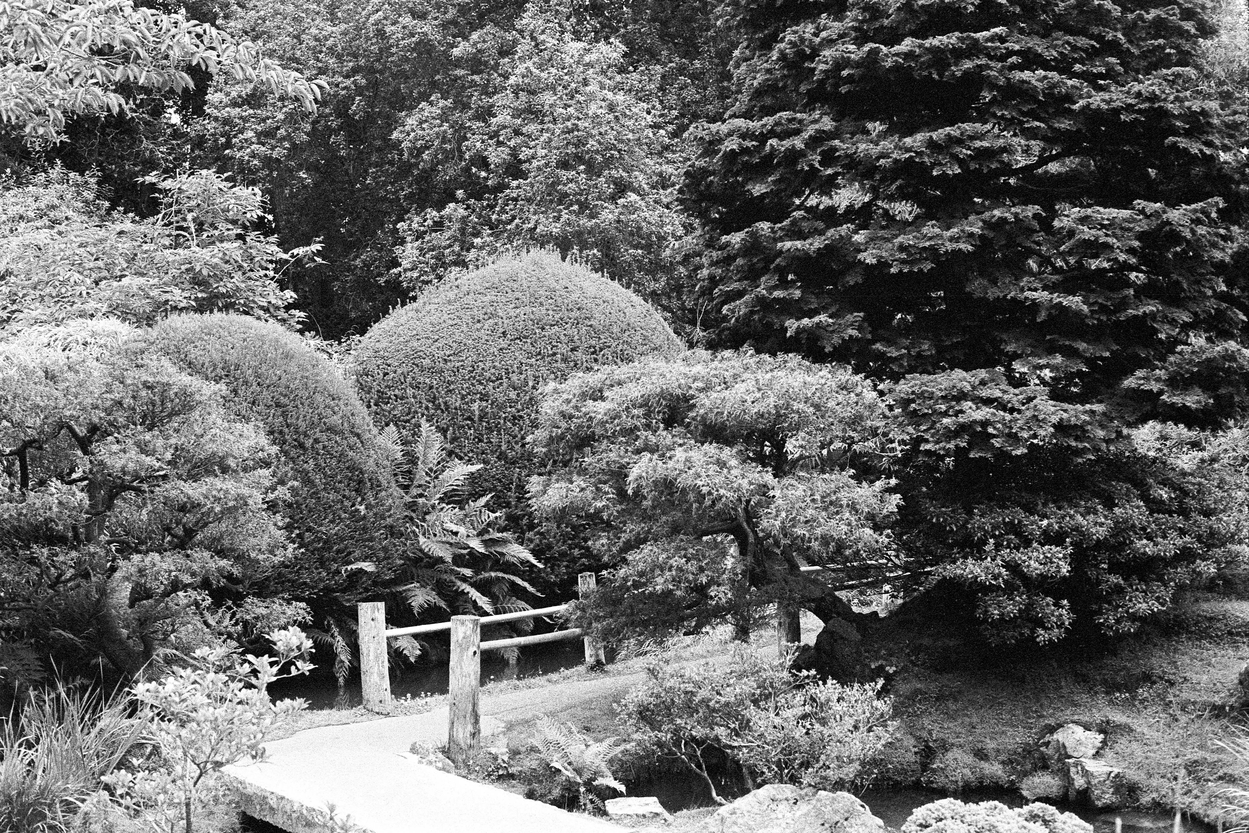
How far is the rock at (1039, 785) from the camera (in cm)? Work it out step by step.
Endpoints: (1018, 786), (1067, 785)
True size ≈ 37.1 cm
Apparent size = √((1067 - 1018)² + (786 - 785)²) = 49 px
Focal length ≈ 1140 px
Depth = focal length × true size / apparent size = 1140 × 37.1 / 49 = 863.1 cm
